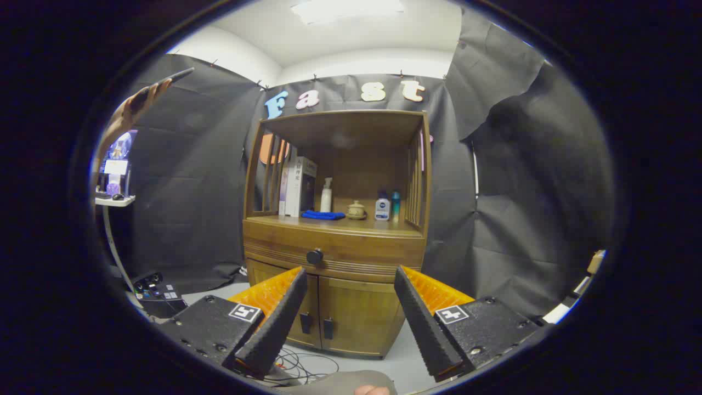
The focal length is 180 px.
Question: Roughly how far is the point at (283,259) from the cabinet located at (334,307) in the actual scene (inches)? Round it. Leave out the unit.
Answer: 9

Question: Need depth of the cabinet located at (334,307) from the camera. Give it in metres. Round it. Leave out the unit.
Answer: 0.43

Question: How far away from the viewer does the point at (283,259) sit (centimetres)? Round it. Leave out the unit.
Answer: 46

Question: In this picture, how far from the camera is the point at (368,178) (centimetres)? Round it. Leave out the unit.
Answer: 78

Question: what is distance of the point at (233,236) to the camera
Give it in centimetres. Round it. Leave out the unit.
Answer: 117

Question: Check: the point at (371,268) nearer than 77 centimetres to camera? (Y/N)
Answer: Y

